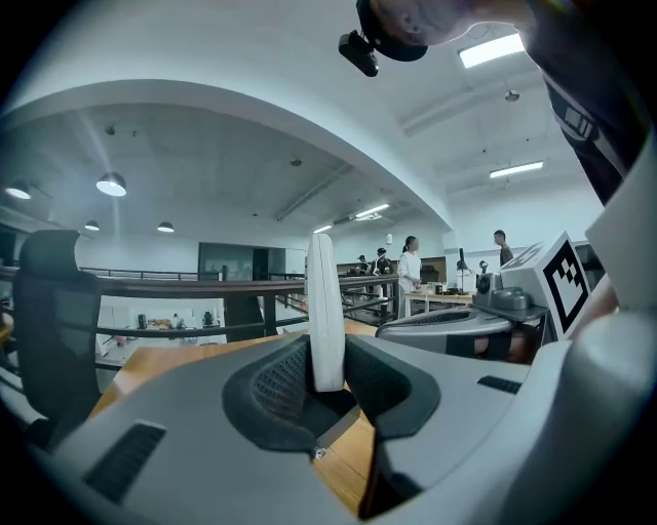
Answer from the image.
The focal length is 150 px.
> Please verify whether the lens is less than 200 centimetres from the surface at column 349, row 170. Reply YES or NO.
NO
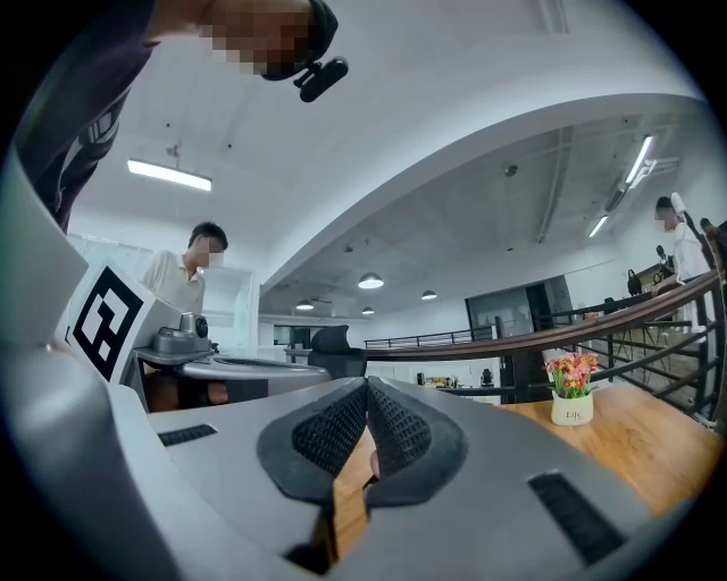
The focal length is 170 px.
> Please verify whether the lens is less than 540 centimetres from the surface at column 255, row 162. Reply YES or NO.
YES
